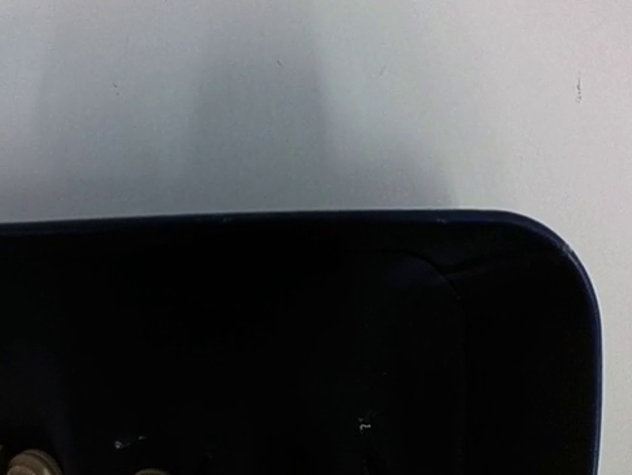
Estimate the distance from the camera to the spot at pixel (x=566, y=42). 14.9 cm
Let me know the depth of the spot at pixel (x=34, y=339). 10.4 cm
How far is the spot at pixel (x=140, y=1) from me, looking through this camera? 12.7 cm
Camera-wise, the spot at pixel (x=399, y=285) or the spot at pixel (x=497, y=34), which is closer? the spot at pixel (x=399, y=285)
does the camera sit more than 19 cm from the spot at pixel (x=132, y=7)
Yes or no? no
If you measured straight from the spot at pixel (x=140, y=1) to the spot at pixel (x=497, y=34) with a ruler, what would you get? 12.5 cm
